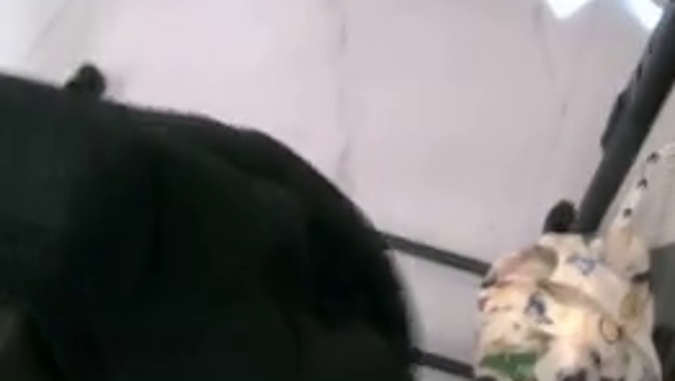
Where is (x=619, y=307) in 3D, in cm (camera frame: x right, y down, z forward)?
(18.9, 7.9, 54.6)

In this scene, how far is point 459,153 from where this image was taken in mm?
1173

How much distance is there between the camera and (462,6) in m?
1.30

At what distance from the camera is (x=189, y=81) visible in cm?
123.3

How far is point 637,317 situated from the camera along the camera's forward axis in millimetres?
585

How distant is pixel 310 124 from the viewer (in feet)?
3.93

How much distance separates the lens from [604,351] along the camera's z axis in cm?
58.2

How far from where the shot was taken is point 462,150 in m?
1.18

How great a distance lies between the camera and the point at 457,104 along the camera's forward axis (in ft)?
3.98

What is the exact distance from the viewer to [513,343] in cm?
63.7
